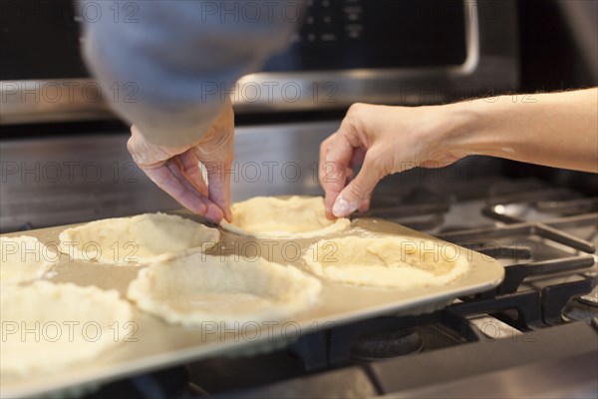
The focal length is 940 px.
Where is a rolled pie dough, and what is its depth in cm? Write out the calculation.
Pixel: (222, 289)
Edge pixels: (129, 289), (320, 289)
Size in pixels = 320 - 129 = 191 px
True size ≈ 11.5 cm
Depth = focal length · true size / size in pixels = 940 · 11.5 / 191 = 56.6 cm
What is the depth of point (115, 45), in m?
0.436
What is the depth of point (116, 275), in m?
0.575
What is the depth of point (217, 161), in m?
0.653
